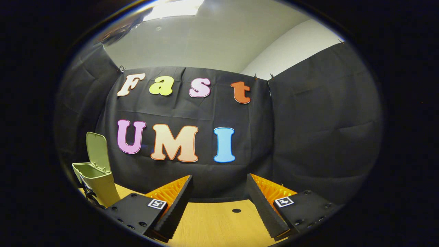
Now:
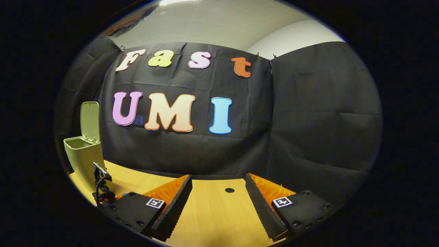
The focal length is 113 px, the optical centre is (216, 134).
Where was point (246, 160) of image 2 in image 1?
hidden
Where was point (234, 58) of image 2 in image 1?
[233, 84]
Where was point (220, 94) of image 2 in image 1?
[221, 124]
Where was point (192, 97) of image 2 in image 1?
[196, 128]
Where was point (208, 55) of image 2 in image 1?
[208, 81]
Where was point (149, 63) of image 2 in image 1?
[150, 90]
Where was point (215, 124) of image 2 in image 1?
[219, 154]
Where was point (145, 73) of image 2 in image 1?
[147, 102]
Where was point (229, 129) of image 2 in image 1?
[233, 158]
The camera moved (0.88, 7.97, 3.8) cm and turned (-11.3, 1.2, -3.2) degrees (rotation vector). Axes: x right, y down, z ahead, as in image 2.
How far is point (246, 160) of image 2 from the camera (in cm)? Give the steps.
In image 1: hidden, so can't triangulate
Depth by eye ≈ 91.2 cm
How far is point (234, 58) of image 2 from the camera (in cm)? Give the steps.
In image 1: (233, 84)
Lens distortion: too large to triangulate
Depth by eye ≈ 86.8 cm
